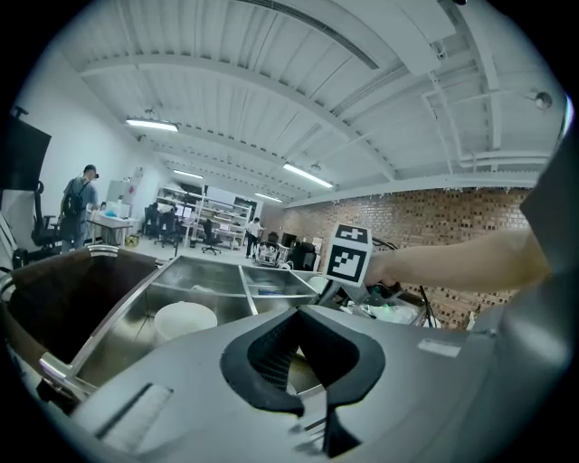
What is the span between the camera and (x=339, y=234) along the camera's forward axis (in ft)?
0.686

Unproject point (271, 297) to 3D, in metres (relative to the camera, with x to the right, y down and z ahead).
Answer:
(-0.043, 0.148, 0.290)

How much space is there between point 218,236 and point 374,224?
4.260 metres

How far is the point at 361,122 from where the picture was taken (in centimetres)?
136.7

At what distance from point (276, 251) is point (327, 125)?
3.035m

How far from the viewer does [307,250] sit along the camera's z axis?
2391mm

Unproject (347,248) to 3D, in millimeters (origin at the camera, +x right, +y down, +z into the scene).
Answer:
(84, 25, 192)

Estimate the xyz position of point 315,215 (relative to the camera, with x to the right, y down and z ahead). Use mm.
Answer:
(713, -473, 3961)

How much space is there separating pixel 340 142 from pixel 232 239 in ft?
12.957

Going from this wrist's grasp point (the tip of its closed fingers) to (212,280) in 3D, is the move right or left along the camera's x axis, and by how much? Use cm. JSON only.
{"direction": "left", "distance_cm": 27.9}

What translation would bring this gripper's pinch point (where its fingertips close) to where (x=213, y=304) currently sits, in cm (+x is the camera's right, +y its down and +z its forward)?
(-16.0, 9.0, 12.0)

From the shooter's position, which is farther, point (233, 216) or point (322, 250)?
point (233, 216)

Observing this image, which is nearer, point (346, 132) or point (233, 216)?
point (346, 132)

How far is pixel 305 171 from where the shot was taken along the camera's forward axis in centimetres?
235.6

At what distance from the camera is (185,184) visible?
12.249 feet

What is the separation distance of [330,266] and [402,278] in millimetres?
130

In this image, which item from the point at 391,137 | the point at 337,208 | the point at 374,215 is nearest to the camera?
the point at 391,137

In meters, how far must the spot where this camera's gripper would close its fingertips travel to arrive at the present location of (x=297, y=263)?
2.470

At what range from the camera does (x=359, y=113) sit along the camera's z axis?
1240 mm

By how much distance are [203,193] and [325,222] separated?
384.2cm

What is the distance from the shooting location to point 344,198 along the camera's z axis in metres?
3.141

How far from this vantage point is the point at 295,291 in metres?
0.502

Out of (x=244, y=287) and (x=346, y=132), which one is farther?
(x=346, y=132)

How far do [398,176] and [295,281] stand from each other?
9.134 feet

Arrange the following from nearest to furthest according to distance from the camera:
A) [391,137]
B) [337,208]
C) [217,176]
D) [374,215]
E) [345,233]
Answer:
[345,233] < [391,137] < [374,215] < [337,208] < [217,176]

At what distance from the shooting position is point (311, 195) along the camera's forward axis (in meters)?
4.054

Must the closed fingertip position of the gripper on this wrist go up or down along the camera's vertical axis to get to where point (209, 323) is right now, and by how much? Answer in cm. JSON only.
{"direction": "down", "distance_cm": 6.1}
